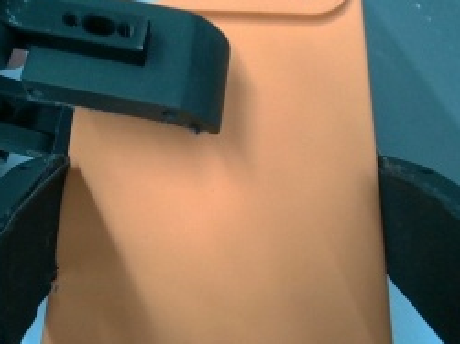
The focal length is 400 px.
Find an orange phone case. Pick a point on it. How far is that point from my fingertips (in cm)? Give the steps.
Where the fingertips would meet: pixel (208, 169), depth ≈ 11.2 cm
Orange phone case: pixel (222, 266), depth ≈ 7.7 cm
Ahead = object depth − fingertip depth = 7.7 − 11.2 = -3.5 cm
Right of the fingertips ≈ 0.0 cm
Down from the fingertips ≈ 1.7 cm
Straight-line distance = √(ahead² + right² + down²) = √((-3.5)² + 0.0² + 1.7²) = 3.9 cm
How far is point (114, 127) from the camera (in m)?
0.084
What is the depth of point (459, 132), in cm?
18.3
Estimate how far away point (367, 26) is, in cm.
20.4
